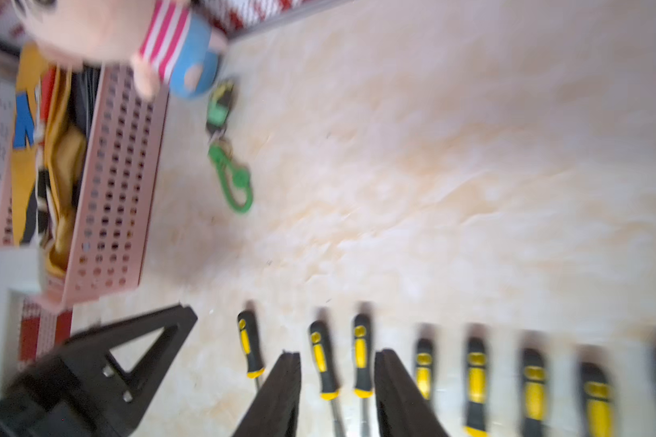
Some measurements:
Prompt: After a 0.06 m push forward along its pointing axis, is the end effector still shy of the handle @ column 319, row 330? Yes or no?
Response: yes

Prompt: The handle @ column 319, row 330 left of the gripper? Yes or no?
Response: yes

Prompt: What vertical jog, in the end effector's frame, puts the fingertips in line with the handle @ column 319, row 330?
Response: down 0.104 m

